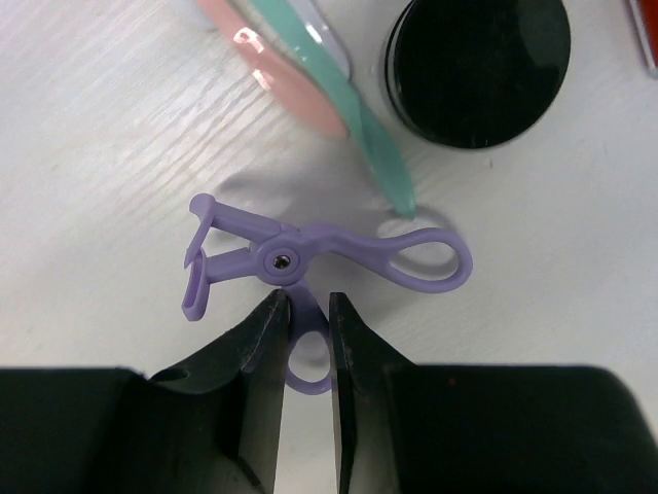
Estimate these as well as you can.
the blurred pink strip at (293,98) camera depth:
13.1 centimetres
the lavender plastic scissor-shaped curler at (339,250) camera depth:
14.1 centimetres
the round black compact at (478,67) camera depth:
9.8 centimetres
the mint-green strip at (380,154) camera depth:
13.7 centimetres
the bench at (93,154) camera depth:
13.8 centimetres
